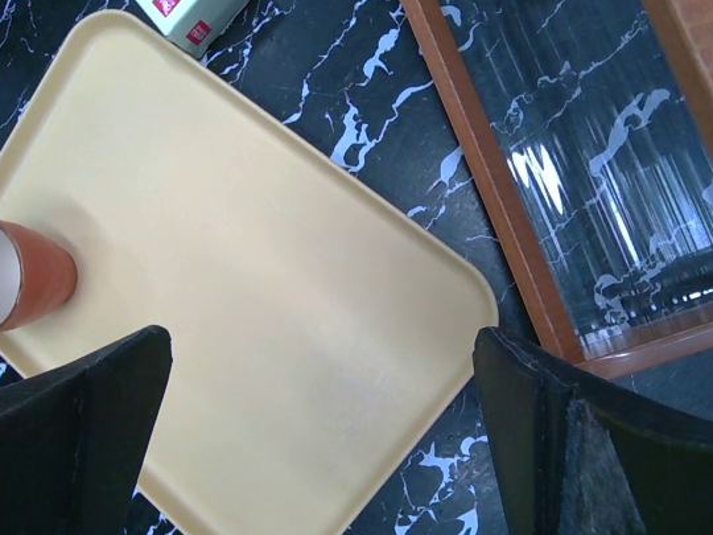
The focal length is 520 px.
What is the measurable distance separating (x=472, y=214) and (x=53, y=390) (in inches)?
8.63

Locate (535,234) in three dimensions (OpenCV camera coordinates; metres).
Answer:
(0.088, -0.016, 0.256)

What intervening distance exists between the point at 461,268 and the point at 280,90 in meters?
0.143

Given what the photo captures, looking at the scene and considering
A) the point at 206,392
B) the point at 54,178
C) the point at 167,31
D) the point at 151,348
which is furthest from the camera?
the point at 54,178

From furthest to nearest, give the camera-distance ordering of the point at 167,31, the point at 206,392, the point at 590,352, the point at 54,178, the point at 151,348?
the point at 54,178, the point at 206,392, the point at 167,31, the point at 590,352, the point at 151,348

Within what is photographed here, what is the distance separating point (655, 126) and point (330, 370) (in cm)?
20.4

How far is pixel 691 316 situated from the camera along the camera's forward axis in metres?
0.245

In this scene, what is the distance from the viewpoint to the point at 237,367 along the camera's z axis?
29.7 centimetres

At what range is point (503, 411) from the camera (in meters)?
0.123

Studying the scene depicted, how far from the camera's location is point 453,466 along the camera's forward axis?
0.894ft

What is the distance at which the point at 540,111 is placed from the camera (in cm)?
26.3

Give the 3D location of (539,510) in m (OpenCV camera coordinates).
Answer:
(0.036, 0.048, 0.102)

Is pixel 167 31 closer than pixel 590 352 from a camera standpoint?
No

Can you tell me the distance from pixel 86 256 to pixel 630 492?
325 mm

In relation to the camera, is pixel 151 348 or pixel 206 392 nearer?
pixel 151 348

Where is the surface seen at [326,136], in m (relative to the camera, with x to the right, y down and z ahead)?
(-0.017, -0.072, 0.289)

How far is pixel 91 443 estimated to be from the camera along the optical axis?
9.9 centimetres

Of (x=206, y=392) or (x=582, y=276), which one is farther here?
(x=206, y=392)

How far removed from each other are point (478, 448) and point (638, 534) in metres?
0.210

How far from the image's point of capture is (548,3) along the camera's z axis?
26.2cm

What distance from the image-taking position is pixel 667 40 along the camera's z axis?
0.112 meters

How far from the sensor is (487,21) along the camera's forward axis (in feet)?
0.882

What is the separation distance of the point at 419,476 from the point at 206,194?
198 mm
